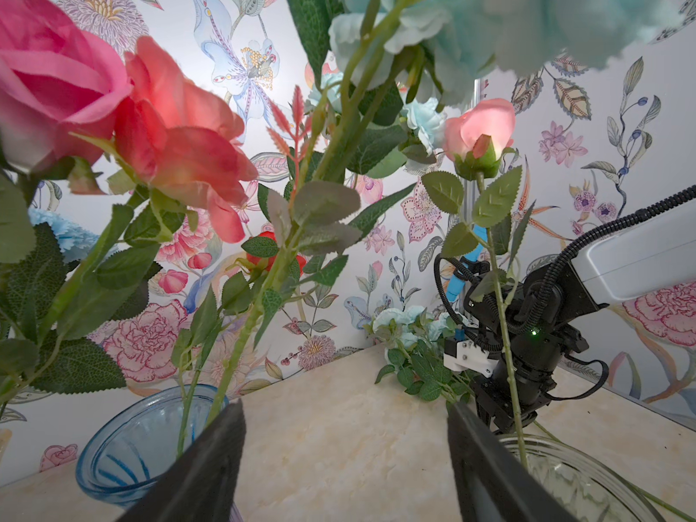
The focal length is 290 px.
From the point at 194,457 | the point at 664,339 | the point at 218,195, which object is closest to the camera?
the point at 194,457

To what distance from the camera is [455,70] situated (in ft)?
0.356

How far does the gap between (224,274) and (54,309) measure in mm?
398

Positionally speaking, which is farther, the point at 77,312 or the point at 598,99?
the point at 598,99

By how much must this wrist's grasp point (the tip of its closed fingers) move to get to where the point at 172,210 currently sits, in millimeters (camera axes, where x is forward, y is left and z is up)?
(53, 90, 73)

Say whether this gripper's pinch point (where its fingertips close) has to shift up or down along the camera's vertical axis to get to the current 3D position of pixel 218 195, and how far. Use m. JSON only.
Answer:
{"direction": "up", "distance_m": 0.078}

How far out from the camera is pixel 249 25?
0.497 metres

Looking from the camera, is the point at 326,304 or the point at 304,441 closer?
the point at 304,441

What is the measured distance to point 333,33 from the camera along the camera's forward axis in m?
0.113

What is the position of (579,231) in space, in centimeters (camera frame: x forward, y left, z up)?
(59.9, -47.4, 5.7)

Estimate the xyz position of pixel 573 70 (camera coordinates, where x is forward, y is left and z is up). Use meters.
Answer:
(0.556, -0.435, 0.343)

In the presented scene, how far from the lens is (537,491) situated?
0.205 ft

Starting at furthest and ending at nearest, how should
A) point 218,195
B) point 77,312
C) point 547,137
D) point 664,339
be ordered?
point 547,137 > point 664,339 > point 77,312 > point 218,195

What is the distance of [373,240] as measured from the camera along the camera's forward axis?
27.13 inches

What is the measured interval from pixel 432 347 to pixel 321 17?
0.566 m

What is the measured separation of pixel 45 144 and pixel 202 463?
120 mm

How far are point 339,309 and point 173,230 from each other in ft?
1.766

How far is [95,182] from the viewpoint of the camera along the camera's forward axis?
0.379ft

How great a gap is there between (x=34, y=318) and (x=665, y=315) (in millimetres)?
798

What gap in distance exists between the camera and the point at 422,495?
1.261 feet

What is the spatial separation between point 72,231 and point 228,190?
0.161 meters

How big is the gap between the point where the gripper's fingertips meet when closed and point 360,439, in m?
0.436

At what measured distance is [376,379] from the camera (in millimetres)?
606

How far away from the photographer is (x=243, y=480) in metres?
0.424

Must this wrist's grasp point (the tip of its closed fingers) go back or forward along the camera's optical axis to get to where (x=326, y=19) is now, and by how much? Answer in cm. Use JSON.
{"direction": "forward", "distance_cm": 2.0}

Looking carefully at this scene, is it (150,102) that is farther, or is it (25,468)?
(25,468)

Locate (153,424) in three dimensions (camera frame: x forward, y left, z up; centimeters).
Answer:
(25.5, 16.8, -13.2)
